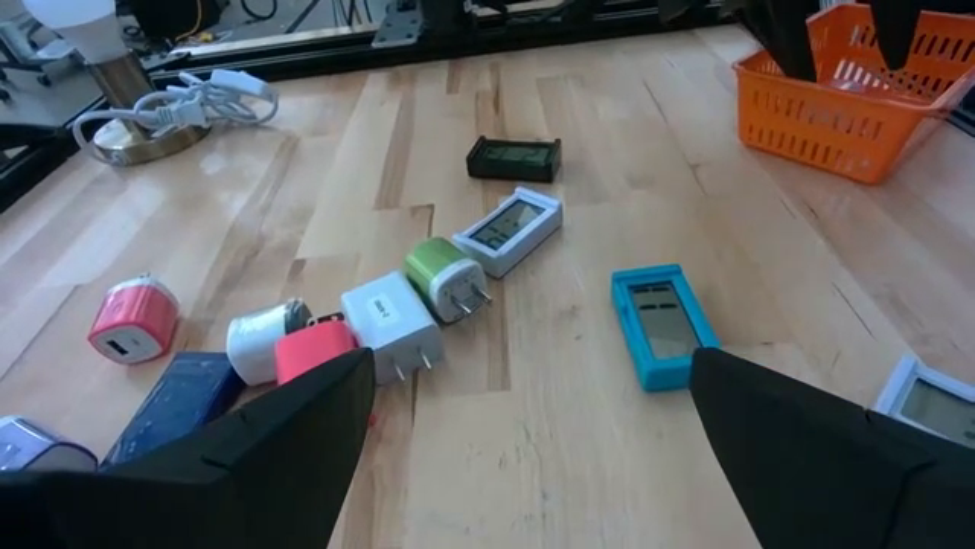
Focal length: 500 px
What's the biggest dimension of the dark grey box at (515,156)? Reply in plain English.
Around 6.5cm, longest side.
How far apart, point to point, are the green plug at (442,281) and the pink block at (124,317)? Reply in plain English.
Straight line: 15.9cm.
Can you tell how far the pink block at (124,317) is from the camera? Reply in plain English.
Roughly 24.2cm from the viewpoint.
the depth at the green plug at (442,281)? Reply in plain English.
Maybe 23.7cm.
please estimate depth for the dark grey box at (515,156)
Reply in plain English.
It's 34.3cm away.
